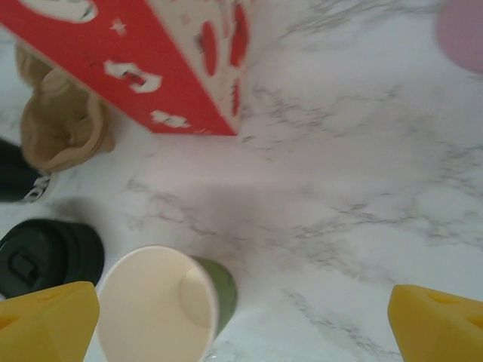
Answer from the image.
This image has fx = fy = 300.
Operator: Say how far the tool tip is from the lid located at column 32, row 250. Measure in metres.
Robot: 0.278
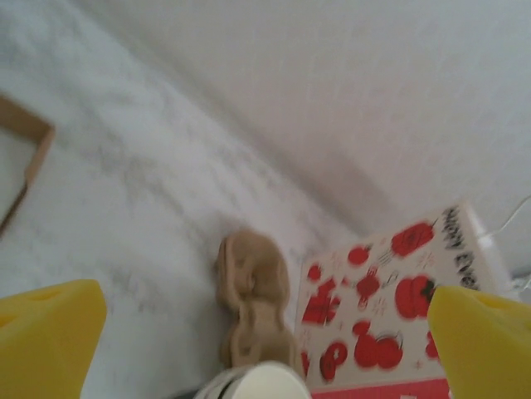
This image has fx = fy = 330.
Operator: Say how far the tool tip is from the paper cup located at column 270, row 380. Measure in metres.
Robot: 0.184
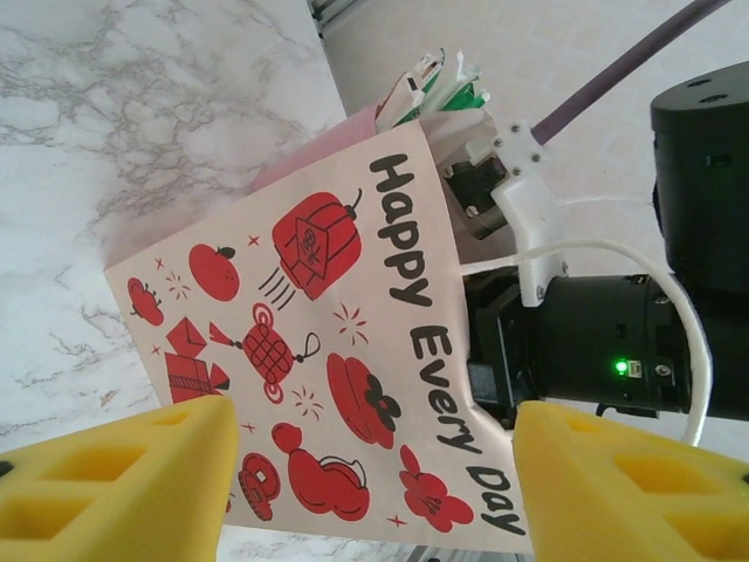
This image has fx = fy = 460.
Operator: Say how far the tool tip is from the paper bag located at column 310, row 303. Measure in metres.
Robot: 0.137
